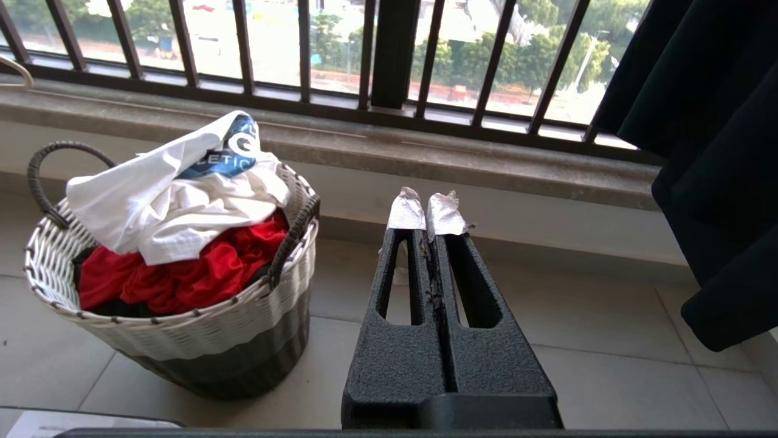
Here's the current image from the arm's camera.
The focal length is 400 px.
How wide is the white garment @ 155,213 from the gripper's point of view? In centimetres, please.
13.6 centimetres
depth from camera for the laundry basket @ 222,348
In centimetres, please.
53.1 centimetres
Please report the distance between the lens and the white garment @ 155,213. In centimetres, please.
46.3 centimetres
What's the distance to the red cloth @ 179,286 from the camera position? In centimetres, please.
46.8 centimetres
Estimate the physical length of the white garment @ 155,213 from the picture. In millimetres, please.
261 millimetres
